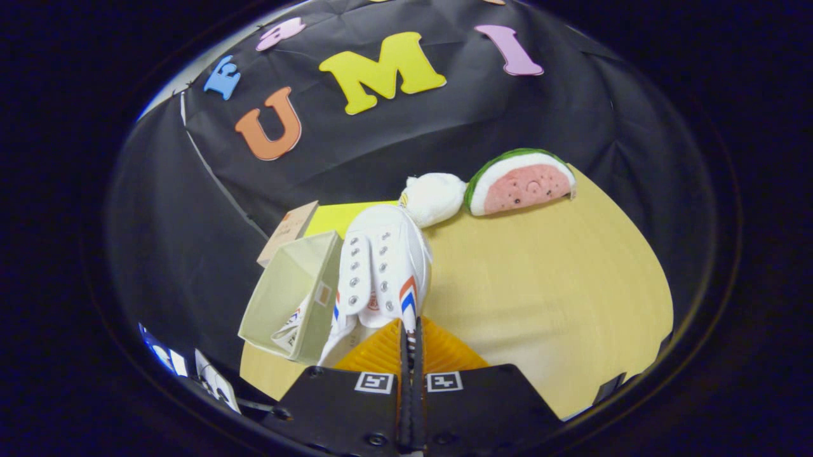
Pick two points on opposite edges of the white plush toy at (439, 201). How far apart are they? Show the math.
Real size ≈ 14.6 cm
Endpoints: (405, 188), (458, 209)
Size in the image = √((458 − 405)² + (209 − 188)²) = 57 px
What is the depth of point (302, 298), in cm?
44.2
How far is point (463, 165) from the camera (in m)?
0.716
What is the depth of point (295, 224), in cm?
57.4
